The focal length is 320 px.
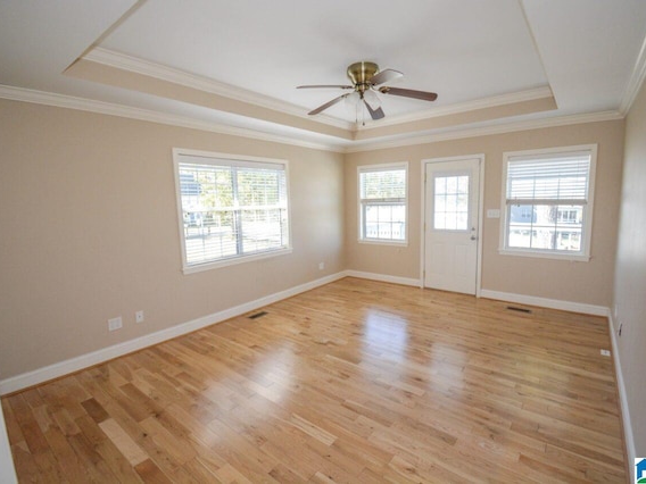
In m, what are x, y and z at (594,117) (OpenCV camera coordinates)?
(3.26, -1.49, 3.65)

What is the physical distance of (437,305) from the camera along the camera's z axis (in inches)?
178

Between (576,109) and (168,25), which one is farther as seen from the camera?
(576,109)

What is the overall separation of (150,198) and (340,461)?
10.2 ft

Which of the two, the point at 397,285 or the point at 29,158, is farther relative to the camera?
the point at 397,285

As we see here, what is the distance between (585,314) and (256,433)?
420 centimetres

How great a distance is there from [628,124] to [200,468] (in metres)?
4.90

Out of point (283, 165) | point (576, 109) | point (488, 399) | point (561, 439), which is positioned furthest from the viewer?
point (283, 165)

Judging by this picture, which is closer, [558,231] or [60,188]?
[60,188]

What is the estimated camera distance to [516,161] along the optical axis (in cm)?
427

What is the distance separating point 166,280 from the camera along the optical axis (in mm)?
3716

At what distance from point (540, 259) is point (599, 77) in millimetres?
2393

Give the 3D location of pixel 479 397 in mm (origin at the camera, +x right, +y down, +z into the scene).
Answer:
(1236, 1221, 2442)

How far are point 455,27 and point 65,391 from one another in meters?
4.26

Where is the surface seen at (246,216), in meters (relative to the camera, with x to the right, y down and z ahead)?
(-1.06, -0.36, 4.51)

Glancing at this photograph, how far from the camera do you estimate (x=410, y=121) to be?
4.62 m

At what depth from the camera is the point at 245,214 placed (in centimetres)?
448

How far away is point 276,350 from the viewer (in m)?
3.37

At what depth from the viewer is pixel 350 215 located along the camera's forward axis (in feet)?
20.2

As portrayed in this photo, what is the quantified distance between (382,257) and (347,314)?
1831 millimetres

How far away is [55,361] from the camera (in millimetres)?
3023

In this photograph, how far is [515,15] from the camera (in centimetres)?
208

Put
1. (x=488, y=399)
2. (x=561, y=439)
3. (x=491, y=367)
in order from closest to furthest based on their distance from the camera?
(x=561, y=439) → (x=488, y=399) → (x=491, y=367)
